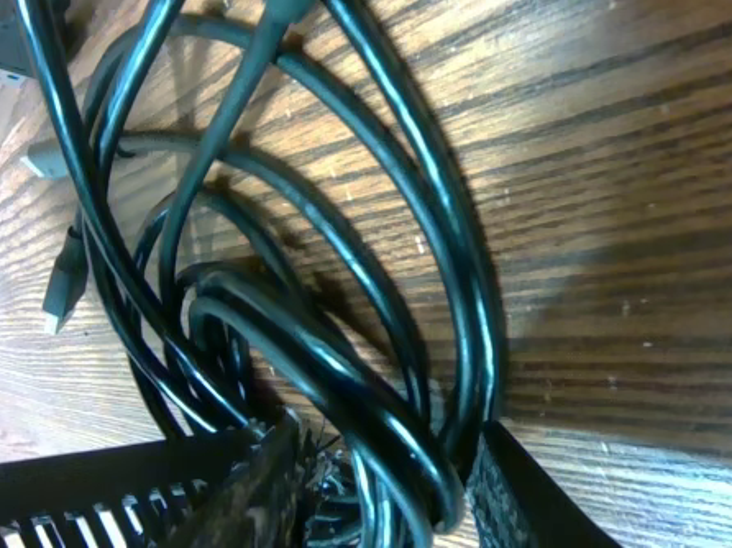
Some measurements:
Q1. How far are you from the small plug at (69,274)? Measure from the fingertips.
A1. 14 centimeters

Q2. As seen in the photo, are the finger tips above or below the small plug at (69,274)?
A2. below

